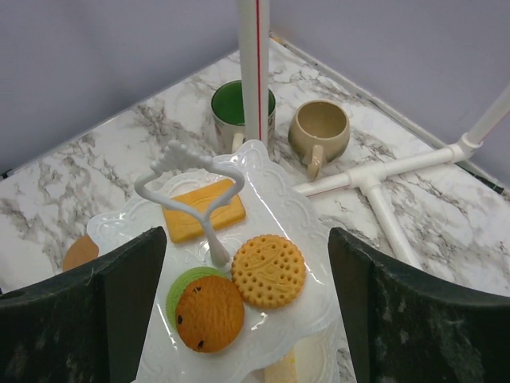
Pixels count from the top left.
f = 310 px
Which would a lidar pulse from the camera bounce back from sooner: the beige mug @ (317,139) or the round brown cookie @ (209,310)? The round brown cookie
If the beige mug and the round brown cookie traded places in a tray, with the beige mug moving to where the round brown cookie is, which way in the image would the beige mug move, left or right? Left
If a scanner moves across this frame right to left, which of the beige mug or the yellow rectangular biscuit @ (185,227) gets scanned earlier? The beige mug
